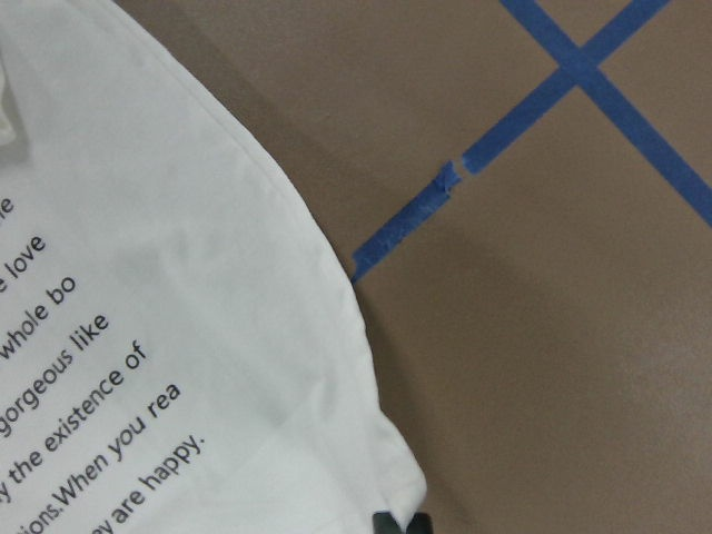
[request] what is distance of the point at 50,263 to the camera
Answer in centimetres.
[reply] I'd say 22.1 cm.
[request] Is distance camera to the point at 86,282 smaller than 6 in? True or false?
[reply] false
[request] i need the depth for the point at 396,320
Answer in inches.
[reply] Close to 8.4 in.
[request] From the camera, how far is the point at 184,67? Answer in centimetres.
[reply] 22.3 cm, roughly.
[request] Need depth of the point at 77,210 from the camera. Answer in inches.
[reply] Its depth is about 8.7 in.
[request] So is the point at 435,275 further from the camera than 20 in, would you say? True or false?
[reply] false
